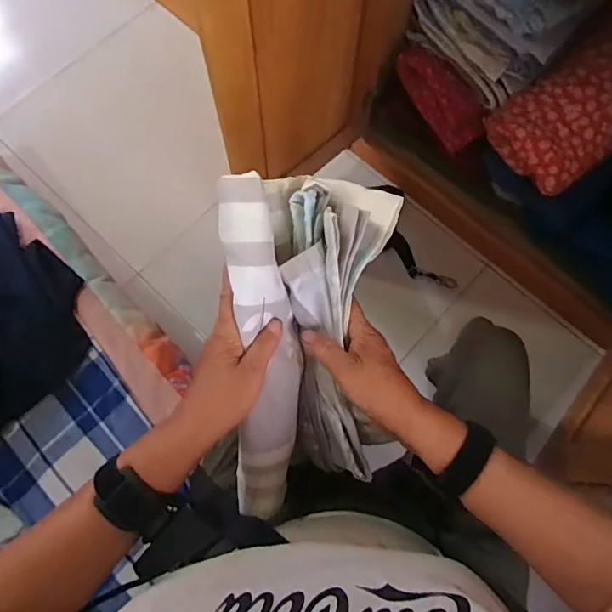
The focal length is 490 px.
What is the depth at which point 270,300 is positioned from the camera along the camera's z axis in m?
0.403

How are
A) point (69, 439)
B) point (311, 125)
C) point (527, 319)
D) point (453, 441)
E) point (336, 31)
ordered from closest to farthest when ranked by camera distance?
1. point (453, 441)
2. point (69, 439)
3. point (336, 31)
4. point (311, 125)
5. point (527, 319)

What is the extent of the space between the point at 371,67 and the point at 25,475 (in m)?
0.912

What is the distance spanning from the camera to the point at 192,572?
0.349 m

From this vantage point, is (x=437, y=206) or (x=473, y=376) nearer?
(x=473, y=376)

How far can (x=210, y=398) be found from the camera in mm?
368

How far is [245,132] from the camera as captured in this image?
2.711 feet

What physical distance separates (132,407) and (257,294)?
0.321 m

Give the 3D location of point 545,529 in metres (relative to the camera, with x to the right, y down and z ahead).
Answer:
(0.170, 0.159, 0.352)

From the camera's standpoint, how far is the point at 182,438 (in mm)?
360

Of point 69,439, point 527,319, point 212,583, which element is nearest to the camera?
point 212,583

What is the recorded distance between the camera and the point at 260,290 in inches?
15.39

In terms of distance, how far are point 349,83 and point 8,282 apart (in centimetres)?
69.3

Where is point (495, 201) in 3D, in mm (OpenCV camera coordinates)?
(423, -233, 1105)

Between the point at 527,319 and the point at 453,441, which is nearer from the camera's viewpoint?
the point at 453,441

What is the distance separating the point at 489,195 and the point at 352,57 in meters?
0.439

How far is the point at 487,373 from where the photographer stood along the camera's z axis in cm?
61.3

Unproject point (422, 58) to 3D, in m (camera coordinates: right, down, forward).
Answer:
(0.225, -0.481, 0.959)

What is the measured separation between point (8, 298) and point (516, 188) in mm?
981

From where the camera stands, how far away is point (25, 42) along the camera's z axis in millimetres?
1731

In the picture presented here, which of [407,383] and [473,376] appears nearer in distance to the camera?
[407,383]

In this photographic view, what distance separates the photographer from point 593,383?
95.8 cm

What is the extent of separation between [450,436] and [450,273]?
853mm
